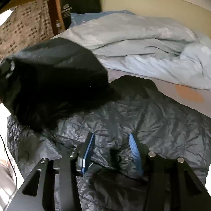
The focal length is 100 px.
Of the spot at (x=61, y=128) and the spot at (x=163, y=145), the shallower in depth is the spot at (x=163, y=145).
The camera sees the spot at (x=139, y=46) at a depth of 16.4 in.
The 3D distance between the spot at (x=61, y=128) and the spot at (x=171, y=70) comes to 16.0 in.
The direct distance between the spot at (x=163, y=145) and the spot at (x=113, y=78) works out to 12.6 in.
